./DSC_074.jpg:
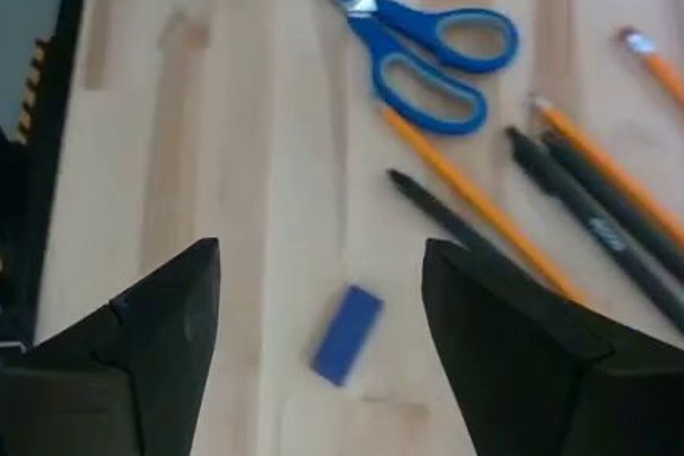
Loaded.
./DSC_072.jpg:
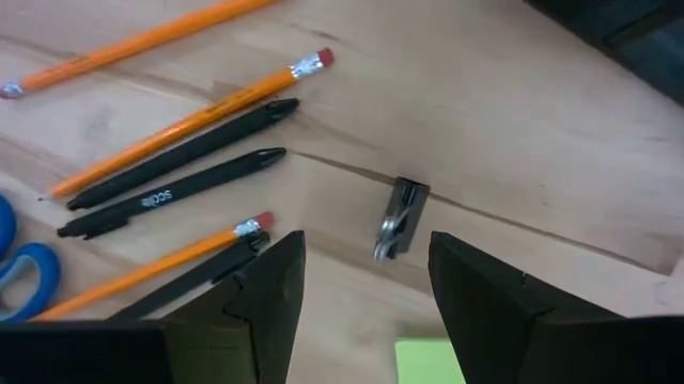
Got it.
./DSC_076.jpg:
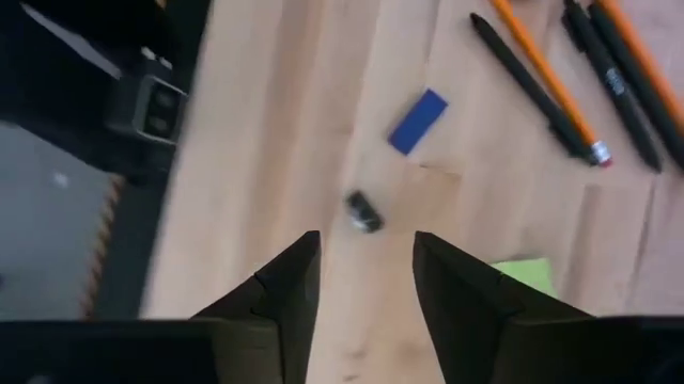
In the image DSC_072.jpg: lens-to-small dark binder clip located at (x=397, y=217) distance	0.15 m
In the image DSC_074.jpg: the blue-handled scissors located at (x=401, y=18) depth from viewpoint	0.30 m
